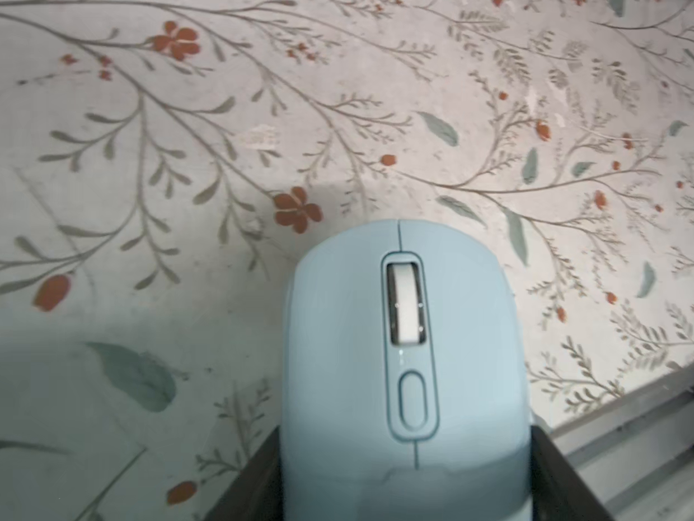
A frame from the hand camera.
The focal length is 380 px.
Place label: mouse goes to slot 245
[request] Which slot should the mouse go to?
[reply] Slot 245
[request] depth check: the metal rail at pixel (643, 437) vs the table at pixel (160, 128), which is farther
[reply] The metal rail
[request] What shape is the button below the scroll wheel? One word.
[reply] Oval
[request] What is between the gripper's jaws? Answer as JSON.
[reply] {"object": "computer mouse", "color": "light blue"}
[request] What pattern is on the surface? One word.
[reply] Floral
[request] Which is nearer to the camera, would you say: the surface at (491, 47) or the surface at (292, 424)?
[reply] The surface at (292, 424)
